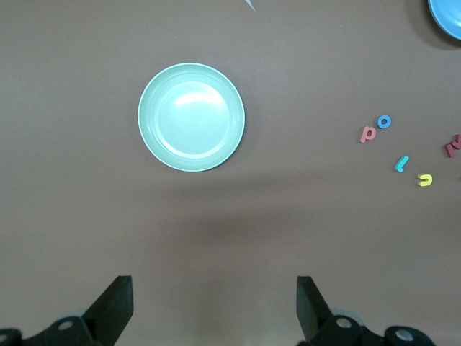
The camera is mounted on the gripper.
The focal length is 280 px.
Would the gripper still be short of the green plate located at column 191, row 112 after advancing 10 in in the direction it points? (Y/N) Y
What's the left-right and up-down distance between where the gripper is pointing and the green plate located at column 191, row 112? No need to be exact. About 3 in to the left and 6 in up.
